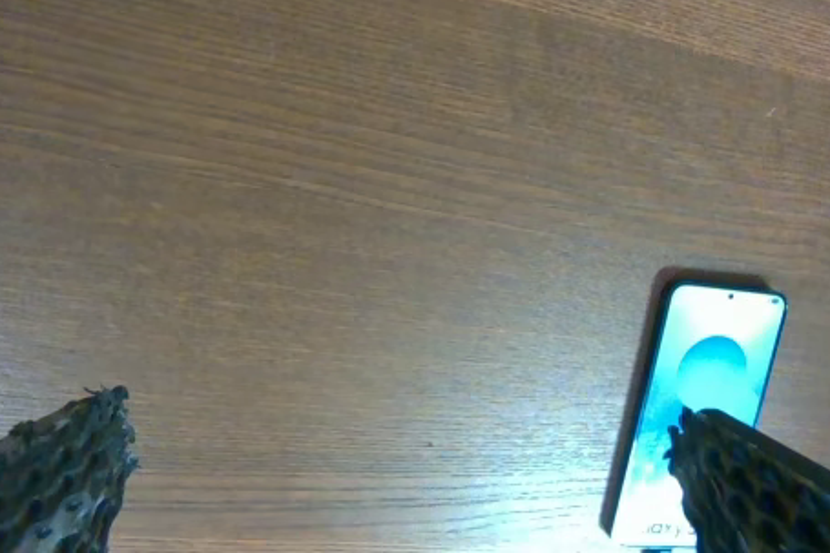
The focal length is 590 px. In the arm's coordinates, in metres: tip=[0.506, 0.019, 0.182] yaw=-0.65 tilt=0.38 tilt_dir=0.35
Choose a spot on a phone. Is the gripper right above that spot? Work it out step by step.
Phone: pixel (717, 322)
Spot straight below the gripper: (326, 242)
Gap right in the image ≈ 0.209 m
Gap up in the image ≈ -0.047 m
Image right, in the arm's axes = (cos(yaw), sin(yaw)) = (cos(-0.65), sin(-0.65)) = (0.796, -0.605)
Image up, in the arm's axes = (-sin(yaw), cos(yaw)) = (0.605, 0.796)
Move = gap right × image right + gap up × image up = 0.209 × (0.796, -0.605) + (-0.047) × (0.605, 0.796) = (0.138, -0.164) m
New position = tip + move = (0.506, 0.019) + (0.138, -0.164) = (0.644, -0.145) m
Length of the move = √(0.138² + (-0.164)²) = 0.214 m
Lined up (within 0.02 m)? 0.214 ≥ 0.02, so no
